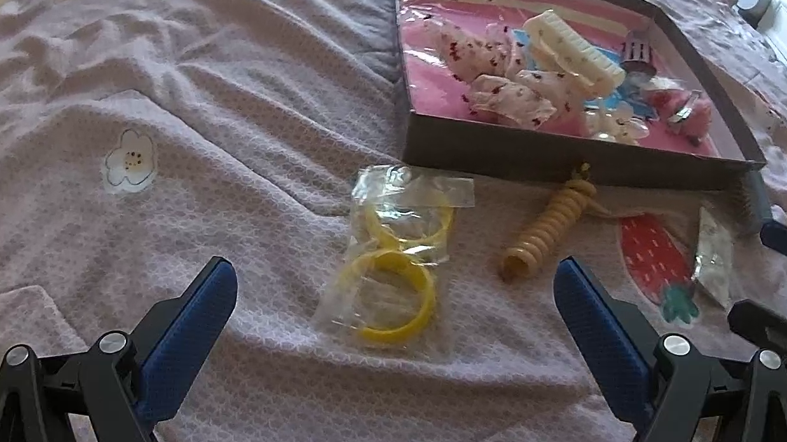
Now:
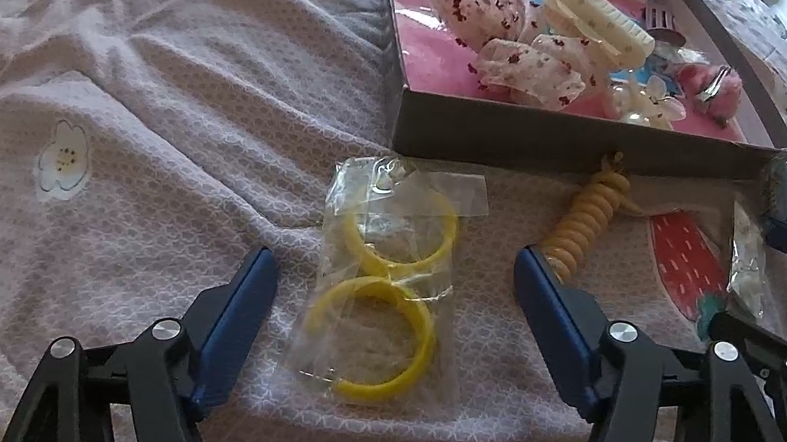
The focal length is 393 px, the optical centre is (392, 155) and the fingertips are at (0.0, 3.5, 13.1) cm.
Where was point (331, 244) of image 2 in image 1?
[357, 226]
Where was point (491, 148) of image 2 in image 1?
[480, 159]
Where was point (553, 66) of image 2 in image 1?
[528, 96]
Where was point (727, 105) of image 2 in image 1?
[698, 125]
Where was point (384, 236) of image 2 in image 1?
[396, 220]
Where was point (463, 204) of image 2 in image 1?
[456, 199]
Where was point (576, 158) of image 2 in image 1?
[552, 168]
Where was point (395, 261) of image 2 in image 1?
[405, 238]
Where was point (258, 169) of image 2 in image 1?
[298, 172]
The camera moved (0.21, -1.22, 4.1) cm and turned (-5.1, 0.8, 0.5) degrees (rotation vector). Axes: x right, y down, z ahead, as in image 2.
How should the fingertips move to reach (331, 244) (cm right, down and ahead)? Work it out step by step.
Same point in image 1: (357, 226)
Lens distortion: small
With the camera's turn undone = (357, 226) rotated by (5.1, -0.8, -0.5) degrees = (352, 191)
Shift in y = 191 - 244 = -53 px
Pixels from centre = 191 - 155 = 36 px
Depth = (focal length · move down - pixels from centre · move ahead) / shift = (393 · (-1.22) - 36 · 4.1) / (-53) = (-479.46 - 147.6) / (-53) = -627.06 / (-53) = 11.8 cm
Right of the camera = (x - centre x) · depth / focal length = (331 - 392) · 11.8 / 393 = -1.8 cm
Down from the camera = (y - centre y) · depth / focal length = (244 - 155) · 11.8 / 393 = 2.7 cm
From the fingertips = (right, down, depth) - fingertips = (-1.8, 2.7, 11.8) - (0.0, 3.5, 13.1) = (-1.8, -0.8, -1.3) cm
Would closing now pinch that exact spot? maybe
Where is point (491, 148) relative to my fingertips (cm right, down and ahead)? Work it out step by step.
Same point in image 1: (480, 159)
Lens distortion: small
With the camera's turn undone = (480, 159) rotated by (5.1, -0.8, -0.5) degrees = (474, 123)
Shift in y = 123 - 148 = -25 px
Pixels from centre = 123 - 155 = -32 px
Depth = (focal length · move down - pixels from centre · move ahead) / shift = (393 · (-1.22) - (-32) · 4.1) / (-25) = (-479.46 - (-131.2)) / (-25) = -348.26 / (-25) = 13.9 cm
Right of the camera = (x - centre x) · depth / focal length = (491 - 392) · 13.9 / 393 = 3.5 cm
Down from the camera = (y - centre y) · depth / focal length = (148 - 155) · 13.9 / 393 = -0.2 cm
From the fingertips = (right, down, depth) - fingertips = (3.5, -0.2, 13.9) - (0.0, 3.5, 13.1) = (3.5, -3.7, 0.8) cm
Would closing now pinch that exact spot? no
